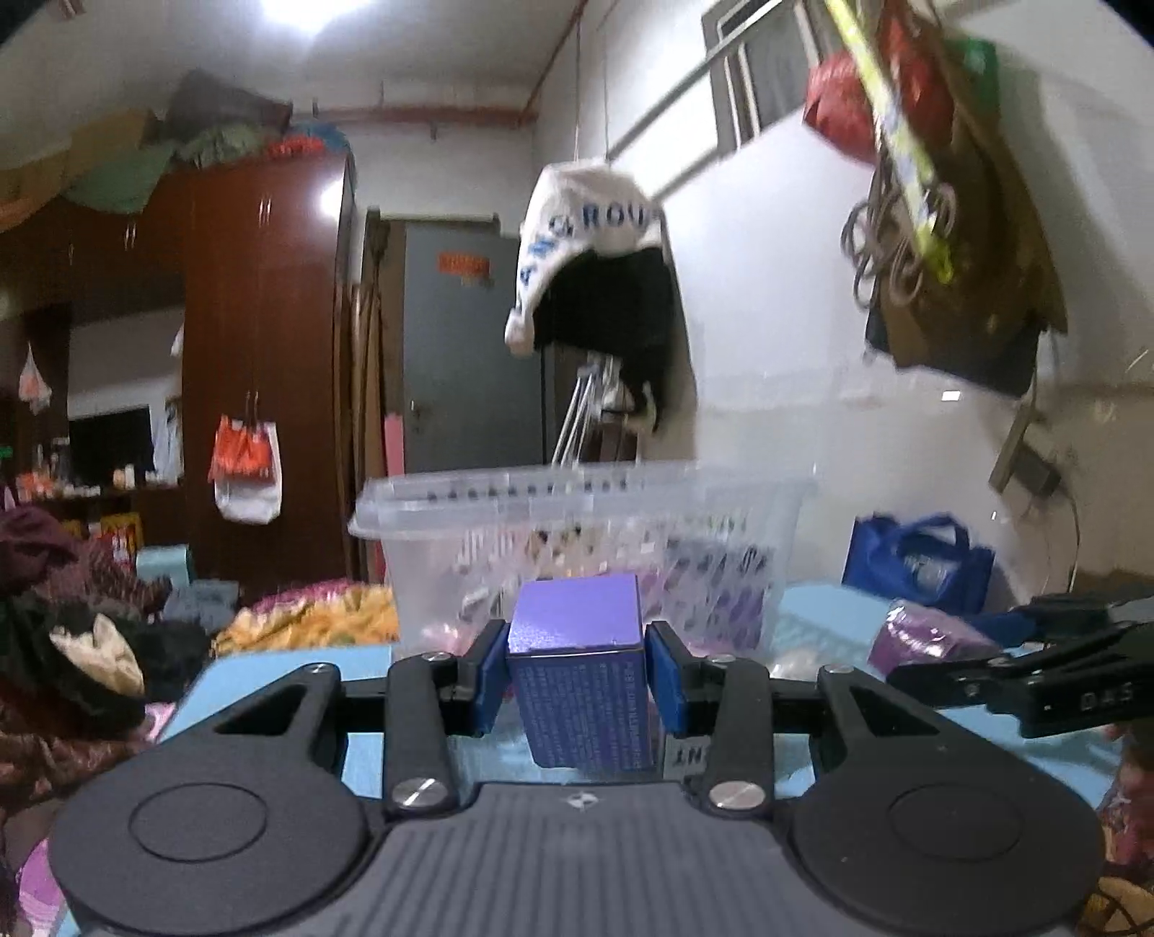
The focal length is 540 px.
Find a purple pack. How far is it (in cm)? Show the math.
Pixel: (575, 632)
Edge pixels: (512, 681), (644, 670)
Apparent size = sqrt((644 - 512)^2 + (681 - 670)^2) = 132 px
Actual size: about 3.3 cm
Depth = focal length * actual size / apparent size = 540 * 3.3 / 132 = 13.5 cm
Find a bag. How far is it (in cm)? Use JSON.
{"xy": [895, 561], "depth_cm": 71.2}
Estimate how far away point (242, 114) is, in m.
1.84
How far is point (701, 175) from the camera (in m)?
1.27
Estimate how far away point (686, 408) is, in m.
1.50
